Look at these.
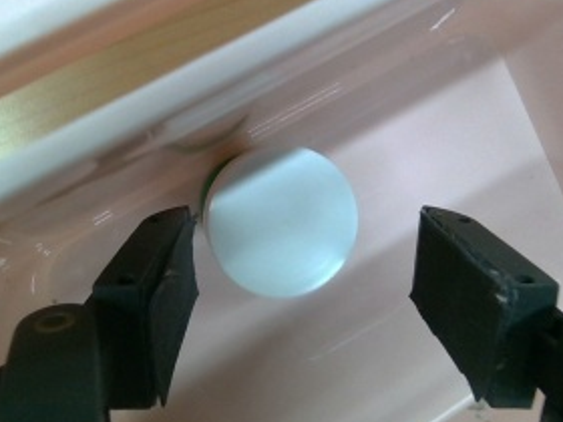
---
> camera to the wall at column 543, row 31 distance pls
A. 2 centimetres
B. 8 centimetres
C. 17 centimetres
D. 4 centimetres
C
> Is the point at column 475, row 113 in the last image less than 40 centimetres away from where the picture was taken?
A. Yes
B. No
A
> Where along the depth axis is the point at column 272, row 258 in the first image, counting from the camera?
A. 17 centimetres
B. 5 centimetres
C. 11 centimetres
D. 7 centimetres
C
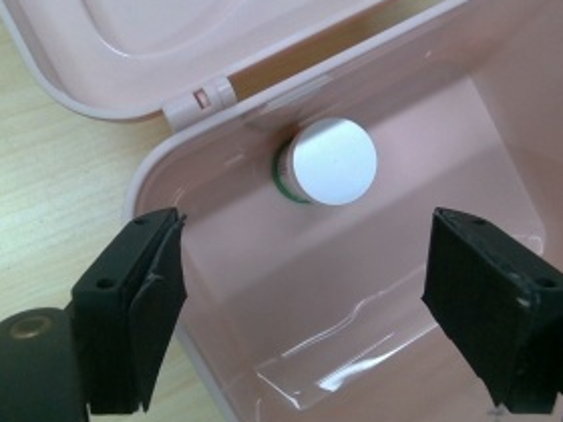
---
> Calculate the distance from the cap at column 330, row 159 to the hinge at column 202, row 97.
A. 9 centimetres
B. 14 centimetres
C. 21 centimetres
A
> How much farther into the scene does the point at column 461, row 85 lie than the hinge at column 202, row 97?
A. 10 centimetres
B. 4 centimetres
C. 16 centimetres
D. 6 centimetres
C
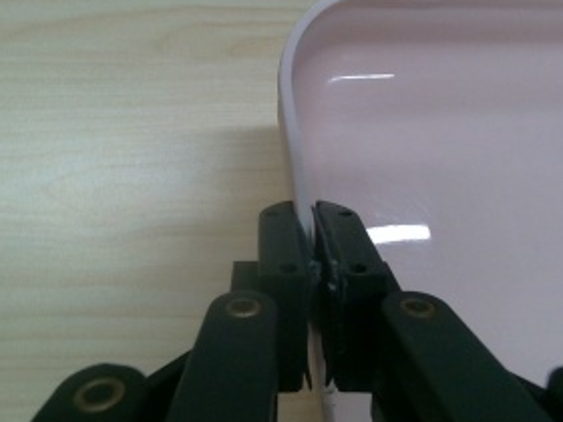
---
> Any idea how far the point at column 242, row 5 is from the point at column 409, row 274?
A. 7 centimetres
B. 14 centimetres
B
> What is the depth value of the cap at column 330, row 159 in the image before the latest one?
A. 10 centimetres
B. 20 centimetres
B
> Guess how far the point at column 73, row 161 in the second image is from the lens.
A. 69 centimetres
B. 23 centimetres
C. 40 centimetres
B
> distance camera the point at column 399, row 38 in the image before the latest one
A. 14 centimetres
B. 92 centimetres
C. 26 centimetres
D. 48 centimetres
A
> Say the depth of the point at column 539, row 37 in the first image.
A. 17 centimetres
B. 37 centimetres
A
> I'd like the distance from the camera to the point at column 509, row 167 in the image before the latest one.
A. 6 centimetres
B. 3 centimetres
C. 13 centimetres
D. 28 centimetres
D
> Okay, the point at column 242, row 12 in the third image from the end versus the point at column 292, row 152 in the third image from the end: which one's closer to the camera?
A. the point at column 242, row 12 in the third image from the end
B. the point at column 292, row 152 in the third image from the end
B
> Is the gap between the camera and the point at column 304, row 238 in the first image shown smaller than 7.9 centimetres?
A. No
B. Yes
A
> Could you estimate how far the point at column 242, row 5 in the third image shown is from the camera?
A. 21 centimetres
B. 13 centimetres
A
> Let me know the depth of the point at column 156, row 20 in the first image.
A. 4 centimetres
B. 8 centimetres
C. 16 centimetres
C
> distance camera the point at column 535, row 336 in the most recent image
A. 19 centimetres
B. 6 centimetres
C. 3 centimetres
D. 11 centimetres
A
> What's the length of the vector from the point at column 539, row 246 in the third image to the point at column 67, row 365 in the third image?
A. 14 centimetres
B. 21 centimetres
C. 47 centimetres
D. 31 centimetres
B
